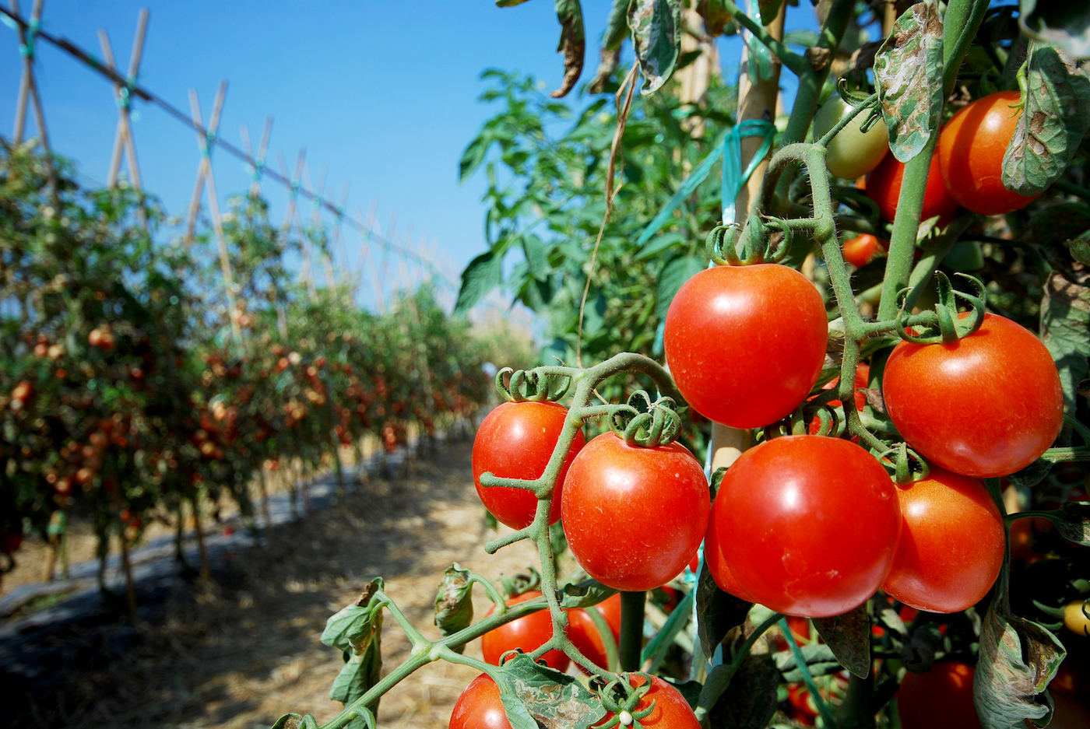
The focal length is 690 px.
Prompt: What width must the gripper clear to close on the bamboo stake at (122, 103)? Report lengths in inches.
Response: 1.1 inches

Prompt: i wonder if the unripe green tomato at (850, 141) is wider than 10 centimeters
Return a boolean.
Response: false

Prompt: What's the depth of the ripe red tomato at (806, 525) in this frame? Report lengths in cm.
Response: 23.6 centimeters

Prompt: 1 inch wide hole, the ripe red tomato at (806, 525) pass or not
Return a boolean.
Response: false

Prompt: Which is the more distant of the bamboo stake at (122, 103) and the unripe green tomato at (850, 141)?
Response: the bamboo stake

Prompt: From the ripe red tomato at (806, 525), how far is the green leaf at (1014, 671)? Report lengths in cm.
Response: 11.8 centimeters

